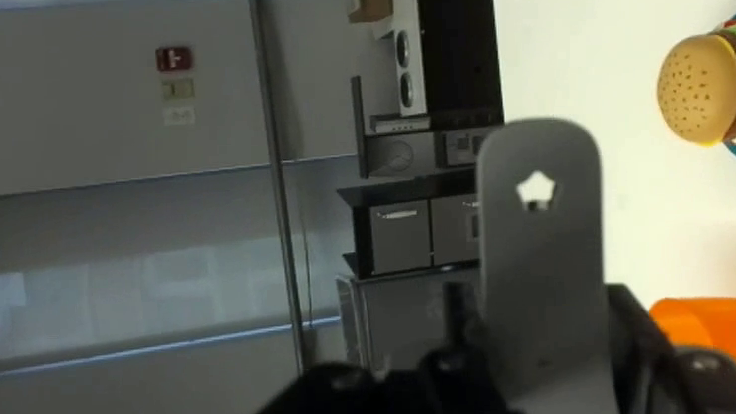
Straight-line distance, pixel (227, 147) to the flat grey handle seen at (543, 274): 3.1 m.
The distance from pixel (504, 204) to pixel (720, 5) is 0.4 m.
The camera sees pixel (634, 78) at a depth of 0.6 m.
The distance from the camera to pixel (111, 388) is 3.2 m.
Pixel (227, 147) is at a depth of 3.2 m.
Pixel (369, 156) and pixel (388, 320) sit about 0.6 m from each other.
The camera depth at pixel (720, 5) is 0.5 m.
